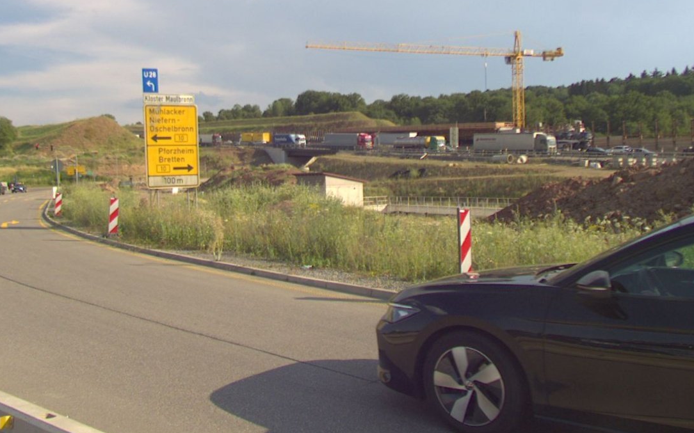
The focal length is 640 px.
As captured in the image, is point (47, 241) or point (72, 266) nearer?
point (72, 266)

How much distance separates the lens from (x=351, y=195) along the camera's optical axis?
66.2 metres

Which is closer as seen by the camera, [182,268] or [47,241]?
[182,268]

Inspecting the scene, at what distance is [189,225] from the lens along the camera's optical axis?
57.0ft

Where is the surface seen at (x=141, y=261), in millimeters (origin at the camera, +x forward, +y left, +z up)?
(13809, 4573, -993)

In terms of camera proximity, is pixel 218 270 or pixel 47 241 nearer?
pixel 218 270

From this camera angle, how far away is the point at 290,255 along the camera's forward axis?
13726 millimetres

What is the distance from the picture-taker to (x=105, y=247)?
17.1 m

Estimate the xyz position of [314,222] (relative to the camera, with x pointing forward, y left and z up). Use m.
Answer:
(15.73, 0.85, -0.13)

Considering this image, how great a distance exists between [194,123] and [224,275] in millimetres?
12775

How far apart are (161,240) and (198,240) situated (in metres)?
1.67

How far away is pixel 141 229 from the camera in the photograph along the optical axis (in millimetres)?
19000

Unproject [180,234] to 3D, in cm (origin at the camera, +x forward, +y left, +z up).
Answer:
(1666, 445, -47)

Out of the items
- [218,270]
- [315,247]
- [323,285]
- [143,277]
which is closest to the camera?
[323,285]

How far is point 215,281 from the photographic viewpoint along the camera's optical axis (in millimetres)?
10952

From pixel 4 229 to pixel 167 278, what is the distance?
16.7 metres

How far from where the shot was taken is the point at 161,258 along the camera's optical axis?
1447 centimetres

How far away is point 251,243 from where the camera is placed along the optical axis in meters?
14.9

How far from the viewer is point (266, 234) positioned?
14987 mm

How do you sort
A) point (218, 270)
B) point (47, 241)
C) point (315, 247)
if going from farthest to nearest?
1. point (47, 241)
2. point (315, 247)
3. point (218, 270)

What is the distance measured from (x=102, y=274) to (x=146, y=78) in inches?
495

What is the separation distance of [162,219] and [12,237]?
714 centimetres

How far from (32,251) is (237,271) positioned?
7.22 m
